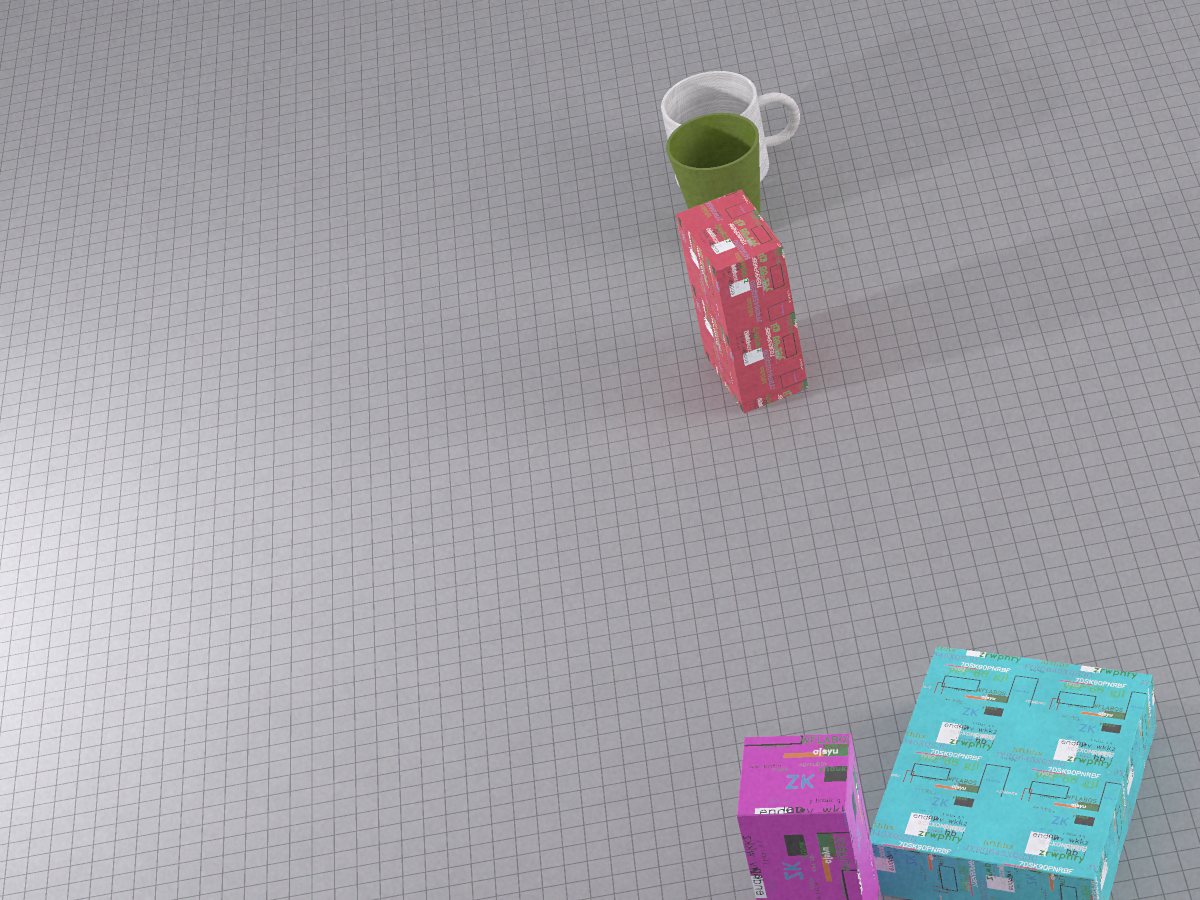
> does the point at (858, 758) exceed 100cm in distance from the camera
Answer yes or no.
yes
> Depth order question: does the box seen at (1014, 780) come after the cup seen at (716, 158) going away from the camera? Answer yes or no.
no
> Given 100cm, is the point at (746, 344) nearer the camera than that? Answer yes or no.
no
